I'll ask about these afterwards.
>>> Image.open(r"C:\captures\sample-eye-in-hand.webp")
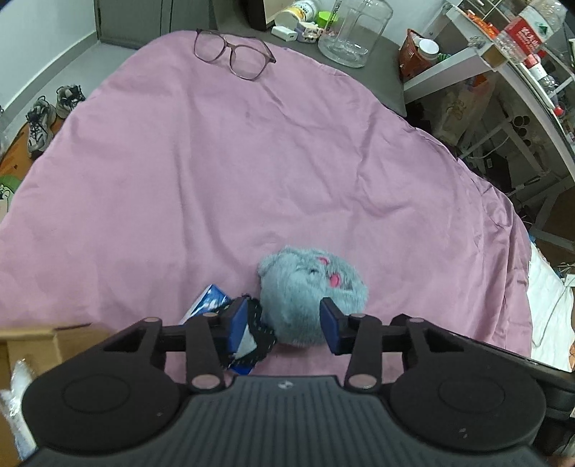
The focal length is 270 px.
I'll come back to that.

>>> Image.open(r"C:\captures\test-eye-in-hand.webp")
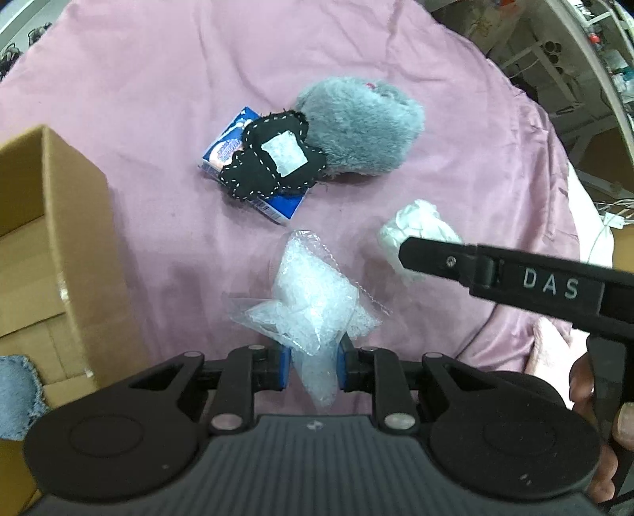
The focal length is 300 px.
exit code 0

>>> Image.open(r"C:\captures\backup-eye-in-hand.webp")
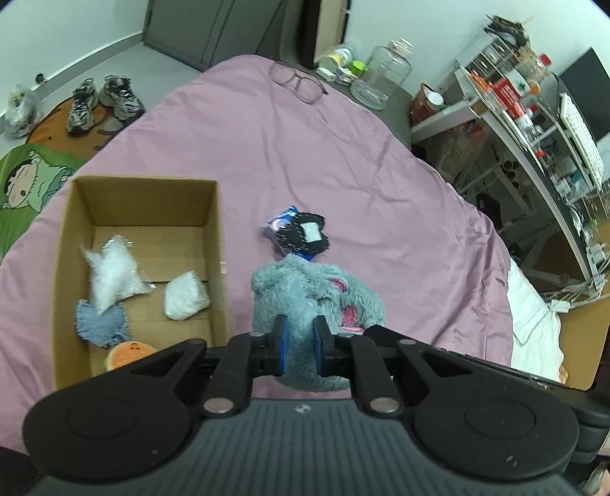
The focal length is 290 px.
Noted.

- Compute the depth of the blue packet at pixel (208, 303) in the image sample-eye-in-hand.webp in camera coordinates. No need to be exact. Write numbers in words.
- eight inches
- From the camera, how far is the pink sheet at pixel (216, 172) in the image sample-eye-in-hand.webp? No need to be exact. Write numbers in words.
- eleven inches
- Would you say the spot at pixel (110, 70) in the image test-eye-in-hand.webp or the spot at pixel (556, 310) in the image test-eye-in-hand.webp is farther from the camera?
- the spot at pixel (110, 70) in the image test-eye-in-hand.webp
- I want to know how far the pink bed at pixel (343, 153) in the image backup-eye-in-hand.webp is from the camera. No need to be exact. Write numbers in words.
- twenty inches
